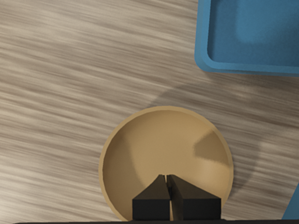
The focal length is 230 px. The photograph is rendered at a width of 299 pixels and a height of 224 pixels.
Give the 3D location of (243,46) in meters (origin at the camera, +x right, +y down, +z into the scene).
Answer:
(0.074, -0.051, 0.180)

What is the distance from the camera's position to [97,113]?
0.190 metres

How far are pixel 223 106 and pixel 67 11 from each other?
147 mm

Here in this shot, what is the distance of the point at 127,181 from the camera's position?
0.616 feet

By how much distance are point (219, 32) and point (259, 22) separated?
31 millimetres

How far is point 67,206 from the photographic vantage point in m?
0.198

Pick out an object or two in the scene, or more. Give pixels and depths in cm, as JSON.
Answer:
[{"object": "tray", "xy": [248, 37], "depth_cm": 17.9}, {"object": "bowl", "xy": [163, 153], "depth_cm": 18.8}]

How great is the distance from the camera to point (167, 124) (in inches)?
7.19

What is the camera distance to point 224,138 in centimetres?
19.0

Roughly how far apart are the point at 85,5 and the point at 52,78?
0.064m

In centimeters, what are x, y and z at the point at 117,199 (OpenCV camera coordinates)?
(-2.5, 6.9, 17.8)

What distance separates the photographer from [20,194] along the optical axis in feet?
0.648

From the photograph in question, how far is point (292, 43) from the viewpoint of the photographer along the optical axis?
0.179m

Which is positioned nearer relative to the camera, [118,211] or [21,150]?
[118,211]

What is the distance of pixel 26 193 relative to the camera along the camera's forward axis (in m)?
0.197

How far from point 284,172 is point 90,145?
0.164m
